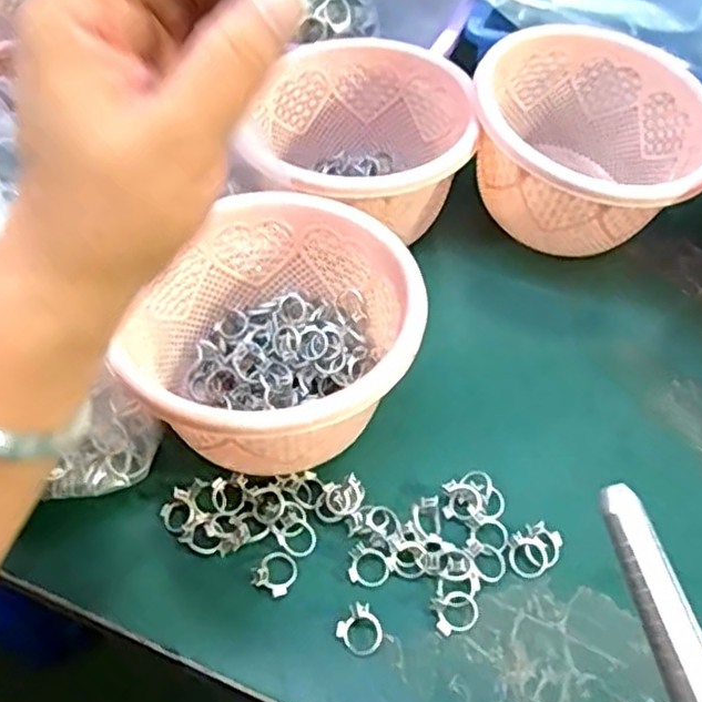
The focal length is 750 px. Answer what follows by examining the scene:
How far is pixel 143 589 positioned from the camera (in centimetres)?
35.0

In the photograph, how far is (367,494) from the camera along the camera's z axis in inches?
14.76

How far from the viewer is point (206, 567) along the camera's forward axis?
35.4 cm

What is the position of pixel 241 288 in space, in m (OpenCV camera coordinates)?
(-0.064, -0.036, 0.431)

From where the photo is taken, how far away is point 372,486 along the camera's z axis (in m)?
0.38

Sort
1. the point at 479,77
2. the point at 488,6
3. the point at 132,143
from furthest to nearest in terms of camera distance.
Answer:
the point at 488,6 > the point at 479,77 > the point at 132,143

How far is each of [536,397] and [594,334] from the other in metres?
0.07

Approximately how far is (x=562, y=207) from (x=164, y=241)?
0.28 meters

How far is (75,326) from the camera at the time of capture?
225mm

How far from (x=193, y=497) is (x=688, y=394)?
27.8 centimetres

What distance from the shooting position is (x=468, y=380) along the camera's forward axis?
0.42 meters

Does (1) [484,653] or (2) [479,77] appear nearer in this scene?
(1) [484,653]

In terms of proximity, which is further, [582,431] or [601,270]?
[601,270]

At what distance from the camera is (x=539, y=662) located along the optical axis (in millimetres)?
328

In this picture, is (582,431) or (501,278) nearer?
(582,431)

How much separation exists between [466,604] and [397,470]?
3.02 inches

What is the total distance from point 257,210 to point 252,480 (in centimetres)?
14.2

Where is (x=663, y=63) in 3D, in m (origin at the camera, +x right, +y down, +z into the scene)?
(0.199, -0.183, 0.480)

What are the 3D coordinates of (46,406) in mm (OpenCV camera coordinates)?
(-99, 18, 240)

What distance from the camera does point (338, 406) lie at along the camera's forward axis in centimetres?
31.1

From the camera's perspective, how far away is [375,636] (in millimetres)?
331

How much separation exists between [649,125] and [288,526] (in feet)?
1.16

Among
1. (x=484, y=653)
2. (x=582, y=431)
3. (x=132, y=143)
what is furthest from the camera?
(x=582, y=431)
